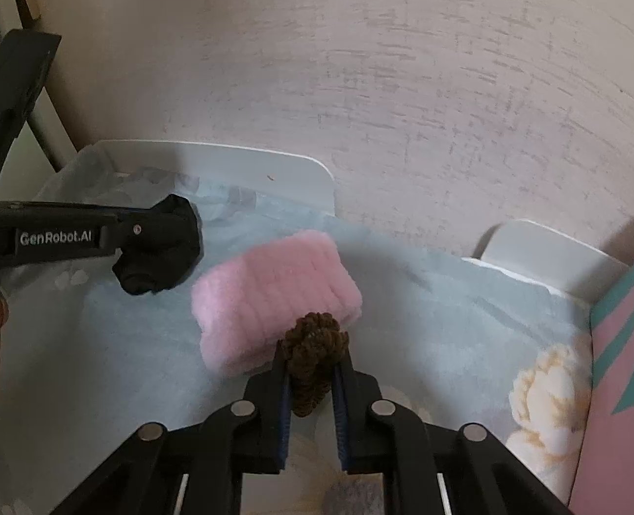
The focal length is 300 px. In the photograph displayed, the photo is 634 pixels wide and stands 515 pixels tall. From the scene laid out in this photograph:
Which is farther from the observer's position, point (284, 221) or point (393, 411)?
point (284, 221)

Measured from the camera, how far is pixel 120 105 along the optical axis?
208 mm

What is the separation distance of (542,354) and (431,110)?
15.9 cm

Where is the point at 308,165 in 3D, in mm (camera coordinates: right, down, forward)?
(-5, -57, 179)

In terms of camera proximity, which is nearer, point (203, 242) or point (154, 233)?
point (154, 233)

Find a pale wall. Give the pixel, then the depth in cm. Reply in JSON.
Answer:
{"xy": [407, 61], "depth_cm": 10.7}

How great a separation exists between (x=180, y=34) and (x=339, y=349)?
199 mm

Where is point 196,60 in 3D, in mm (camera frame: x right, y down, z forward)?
(-74, -125, 149)

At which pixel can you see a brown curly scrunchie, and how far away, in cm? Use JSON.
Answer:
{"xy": [315, 355], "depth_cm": 10.2}

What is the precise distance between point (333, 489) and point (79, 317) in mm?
219

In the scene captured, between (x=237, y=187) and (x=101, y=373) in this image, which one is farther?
(x=237, y=187)

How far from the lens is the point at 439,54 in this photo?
9.8cm

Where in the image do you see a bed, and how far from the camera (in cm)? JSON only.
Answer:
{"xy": [432, 311], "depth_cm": 17.2}

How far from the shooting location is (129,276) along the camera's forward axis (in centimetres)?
16.1

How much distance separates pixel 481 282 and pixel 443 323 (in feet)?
0.142

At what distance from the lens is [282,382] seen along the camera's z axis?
90 mm

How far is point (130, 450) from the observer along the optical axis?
0.169 feet

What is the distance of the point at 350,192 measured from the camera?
0.181 meters

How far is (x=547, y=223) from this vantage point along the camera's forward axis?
0.413 ft

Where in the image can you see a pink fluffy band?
(275, 301)

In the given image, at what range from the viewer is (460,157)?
130mm
